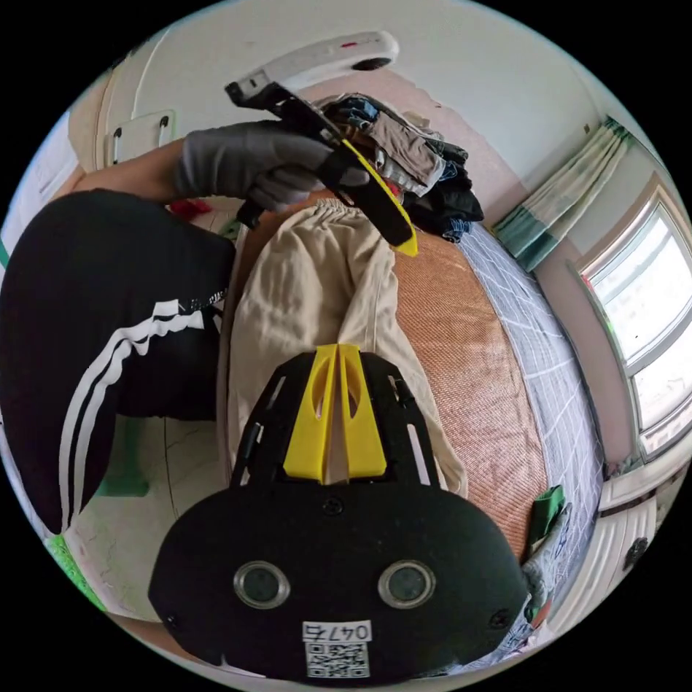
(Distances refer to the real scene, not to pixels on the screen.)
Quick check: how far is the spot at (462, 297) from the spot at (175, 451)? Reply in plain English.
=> It comes to 91.7 cm.
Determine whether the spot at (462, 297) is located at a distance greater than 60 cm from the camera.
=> No.
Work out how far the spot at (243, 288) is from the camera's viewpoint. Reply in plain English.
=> 23.0 cm from the camera.
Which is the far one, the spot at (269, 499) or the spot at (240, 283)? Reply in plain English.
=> It's the spot at (240, 283).
